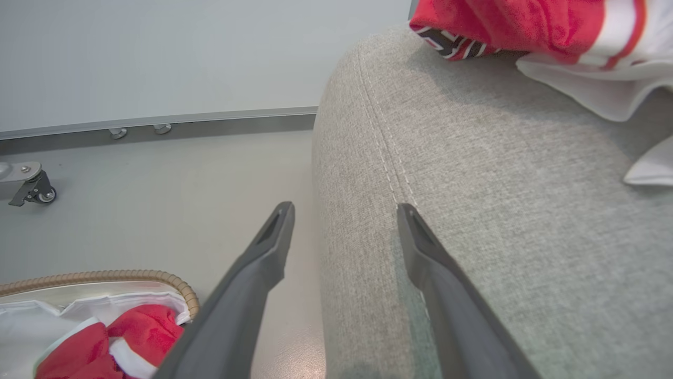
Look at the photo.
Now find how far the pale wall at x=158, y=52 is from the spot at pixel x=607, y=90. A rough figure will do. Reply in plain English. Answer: The pale wall at x=158, y=52 lies at a distance from the spot at pixel x=607, y=90 of about 58 cm.
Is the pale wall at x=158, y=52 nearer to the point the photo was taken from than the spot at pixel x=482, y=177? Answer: nope
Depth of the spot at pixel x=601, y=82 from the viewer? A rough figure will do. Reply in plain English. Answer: From the lens, the spot at pixel x=601, y=82 is about 10 cm away.
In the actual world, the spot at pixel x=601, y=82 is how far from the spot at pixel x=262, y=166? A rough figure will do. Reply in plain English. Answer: The 3D distance between the spot at pixel x=601, y=82 and the spot at pixel x=262, y=166 comes to 53 cm.
